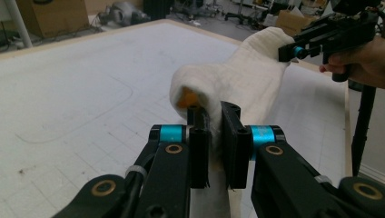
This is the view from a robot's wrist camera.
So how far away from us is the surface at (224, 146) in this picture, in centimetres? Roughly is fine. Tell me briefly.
Its depth is about 9 cm.
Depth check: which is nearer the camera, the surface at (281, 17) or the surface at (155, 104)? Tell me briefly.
Should be the surface at (155, 104).
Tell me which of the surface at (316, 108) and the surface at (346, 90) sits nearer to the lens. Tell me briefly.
Looks like the surface at (316, 108).
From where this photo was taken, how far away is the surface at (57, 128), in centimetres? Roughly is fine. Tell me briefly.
Around 22 cm.
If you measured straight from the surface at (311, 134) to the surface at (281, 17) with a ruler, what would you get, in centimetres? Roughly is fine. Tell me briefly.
The distance is about 320 cm.
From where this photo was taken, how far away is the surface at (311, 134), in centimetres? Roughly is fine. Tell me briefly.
It's about 27 cm away.
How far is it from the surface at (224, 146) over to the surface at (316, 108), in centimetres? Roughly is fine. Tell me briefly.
Around 30 cm, point to point.
